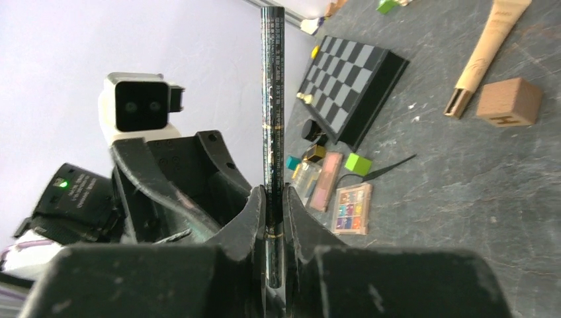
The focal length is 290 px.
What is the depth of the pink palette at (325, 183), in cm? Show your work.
True span ≈ 10.7 cm
Opposite edges: (317, 210), (335, 152)
Span in pixels = √((335 − 317)² + (210 − 152)²) = 61 px
Distance = focal length × true span / span in pixels = 290 × 10.7 / 61 = 50.9 cm
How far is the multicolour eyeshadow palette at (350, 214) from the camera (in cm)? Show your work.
True span ≈ 7.2 cm
Opposite edges: (348, 234), (354, 184)
Span in pixels = √((354 − 348)² + (234 − 184)²) = 50 px
Distance = focal length × true span / span in pixels = 290 × 7.2 / 50 = 41.8 cm
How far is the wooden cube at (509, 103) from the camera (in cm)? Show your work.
True span ≈ 4.2 cm
Opposite edges: (504, 126), (515, 78)
Span in pixels = √((515 − 504)² + (126 − 78)²) = 49 px
Distance = focal length × true span / span in pixels = 290 × 4.2 / 49 = 24.9 cm
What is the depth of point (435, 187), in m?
0.301
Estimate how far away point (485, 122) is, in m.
0.272
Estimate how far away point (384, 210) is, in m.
0.362
